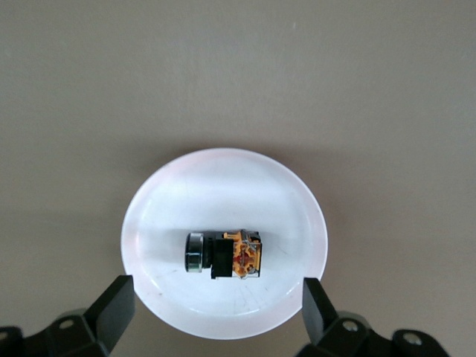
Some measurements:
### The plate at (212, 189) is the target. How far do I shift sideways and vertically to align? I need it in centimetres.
1.3 centimeters to the left, then 3.9 centimeters up

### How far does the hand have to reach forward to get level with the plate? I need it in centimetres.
roughly 10.2 centimeters

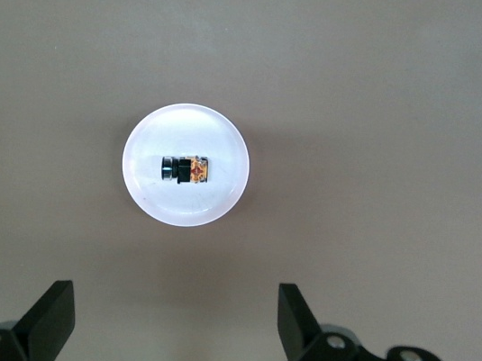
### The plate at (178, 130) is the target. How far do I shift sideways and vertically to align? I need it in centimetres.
2.0 centimeters to the left, then 7.0 centimeters up

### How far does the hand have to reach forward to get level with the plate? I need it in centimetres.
roughly 35.6 centimeters

